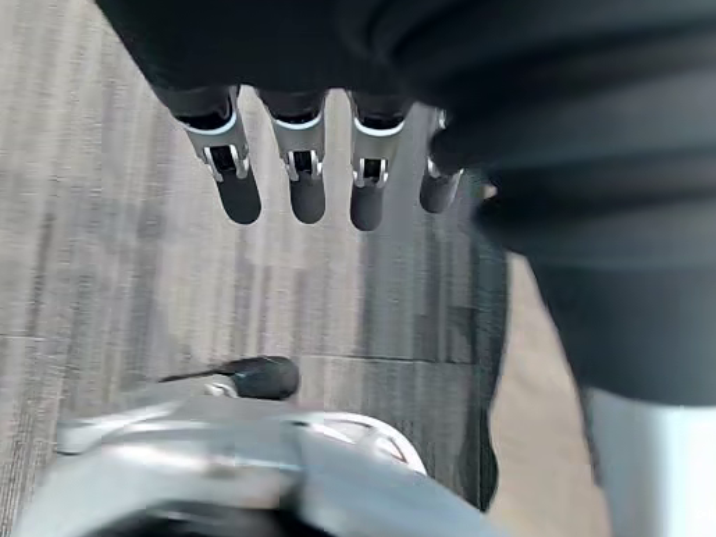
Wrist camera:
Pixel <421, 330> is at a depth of 63.1cm.
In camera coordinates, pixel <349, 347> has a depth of 59.5cm.
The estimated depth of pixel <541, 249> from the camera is 6.2cm.
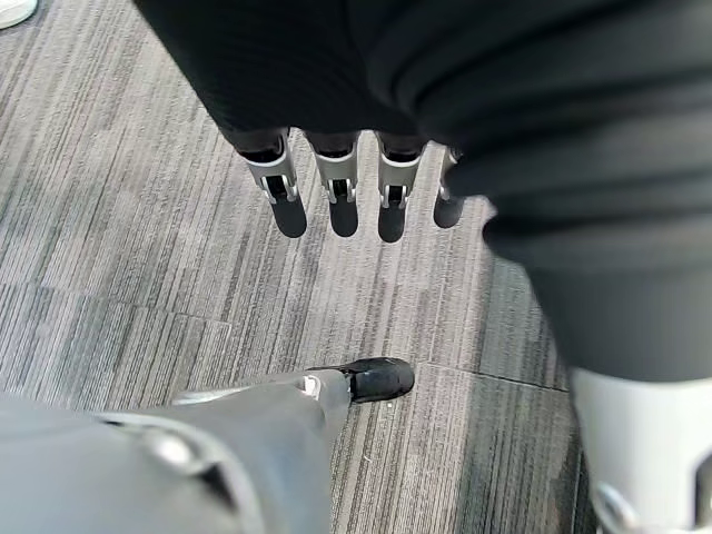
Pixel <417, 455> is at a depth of 52.4cm.
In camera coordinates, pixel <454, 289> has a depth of 55.1cm.
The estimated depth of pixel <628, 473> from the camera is 6.4cm.
